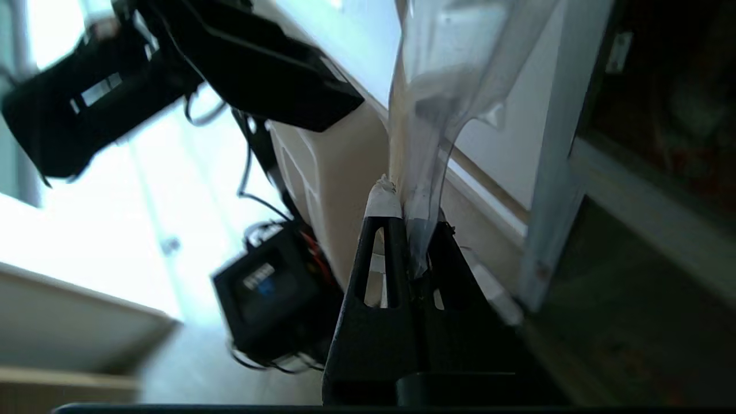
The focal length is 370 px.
estimated 3D distance, the aluminium-framed dark pane near (x=661, y=115) to the surface at (x=629, y=54) ... 7.9 cm.
depth reading for the aluminium-framed dark pane near (x=661, y=115) ... 34.5 cm.
less depth (the surface at (x=639, y=149) vs the surface at (x=375, y=91)) ... The surface at (x=639, y=149).
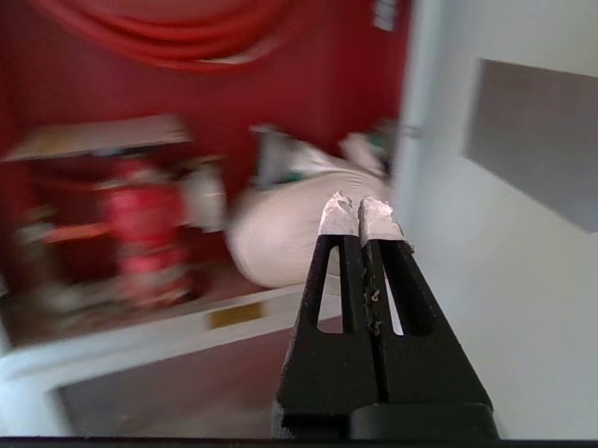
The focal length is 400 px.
estimated 3D distance, the surface at (x=89, y=341) to the surface at (x=360, y=153) ... 50.4 cm.
depth reading for the surface at (x=115, y=288) ... 63.8 cm.
less depth (the surface at (x=251, y=212) vs the surface at (x=483, y=168)) ... The surface at (x=483, y=168).
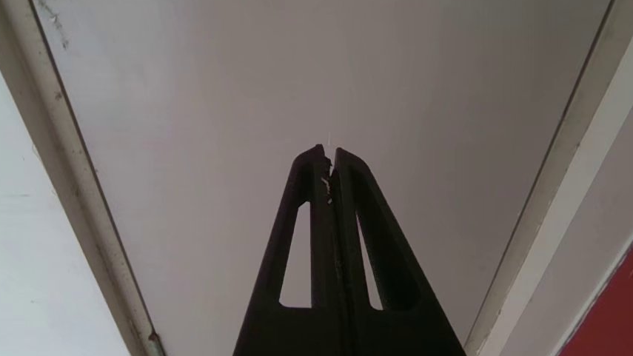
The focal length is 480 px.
estimated 3D distance, the surface at (x=631, y=146) to the plain white panel near (x=315, y=46) ... 33.5 cm.
depth reading for the plain white panel near (x=315, y=46) ... 44.7 cm.
less depth (the surface at (x=141, y=265) vs the surface at (x=81, y=55)) ... The surface at (x=81, y=55).
